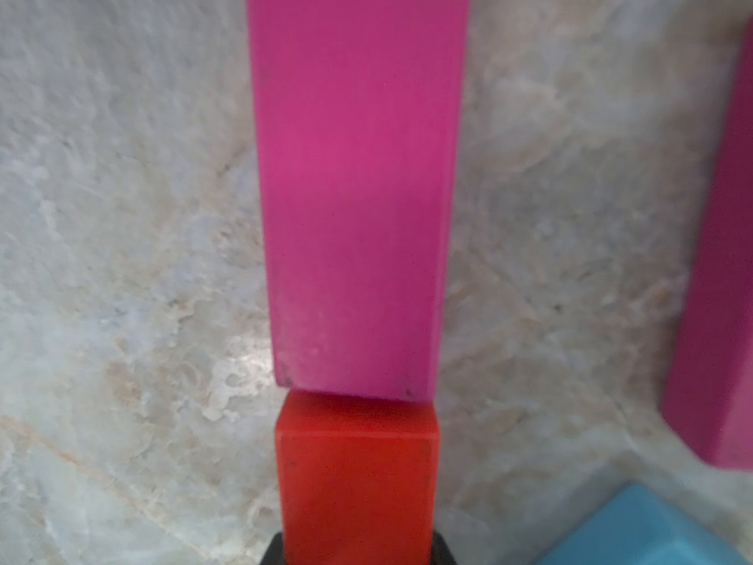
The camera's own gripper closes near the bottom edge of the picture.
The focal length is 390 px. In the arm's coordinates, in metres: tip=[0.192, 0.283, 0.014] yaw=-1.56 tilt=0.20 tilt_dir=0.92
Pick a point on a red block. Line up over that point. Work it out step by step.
Red block: at (356, 514)
Where the gripper would land: (370, 555)
Error right in the picture ≈ -0.001 m
Error up in the picture ≈ 0.024 m
Picture right, in the arm's axes = (cos(yaw), sin(yaw)) = (cos(-1.56), sin(-1.56)) = (0.011, -1.000)
Picture up, in the arm's axes = (-sin(yaw), cos(yaw)) = (1.000, 0.011)
Move = error right * picture right + error up * picture up = -0.001 * (0.011, -1.000) + 0.024 * (1.000, 0.011) = (0.024, 0.001) m
Target = tip + move = (0.192, 0.283) + (0.024, 0.001) = (0.216, 0.284) m
Distance to move = sqrt(0.024^2 + 0.001^2) = 0.024 m
Lined up before moving (within 0.02 m)? 0.024 >= 0.02, so no
